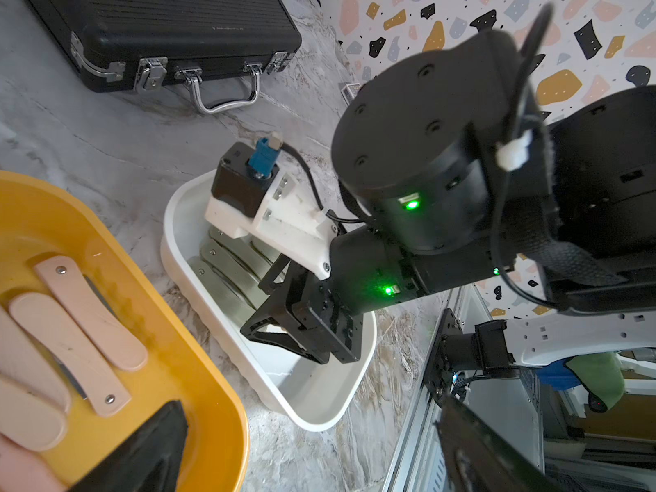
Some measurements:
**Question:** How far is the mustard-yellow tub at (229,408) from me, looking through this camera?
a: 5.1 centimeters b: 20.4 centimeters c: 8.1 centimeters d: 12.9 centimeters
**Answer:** b

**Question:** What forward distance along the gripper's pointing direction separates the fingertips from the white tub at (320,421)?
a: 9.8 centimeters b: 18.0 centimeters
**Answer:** a

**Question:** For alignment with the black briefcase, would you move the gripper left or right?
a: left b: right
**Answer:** a

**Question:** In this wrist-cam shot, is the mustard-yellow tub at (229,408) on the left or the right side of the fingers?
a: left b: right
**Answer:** a

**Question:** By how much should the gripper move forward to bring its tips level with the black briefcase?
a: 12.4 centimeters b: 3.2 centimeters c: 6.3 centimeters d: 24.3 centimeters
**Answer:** d

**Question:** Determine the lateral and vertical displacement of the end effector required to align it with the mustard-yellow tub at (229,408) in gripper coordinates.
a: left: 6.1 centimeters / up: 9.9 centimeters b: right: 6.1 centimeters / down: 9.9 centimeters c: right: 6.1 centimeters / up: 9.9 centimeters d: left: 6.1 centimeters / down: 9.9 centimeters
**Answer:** d

